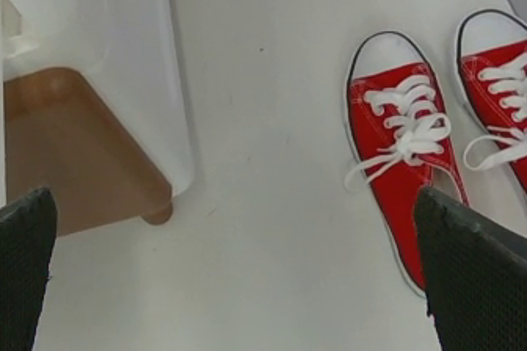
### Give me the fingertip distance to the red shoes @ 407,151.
36.4 centimetres

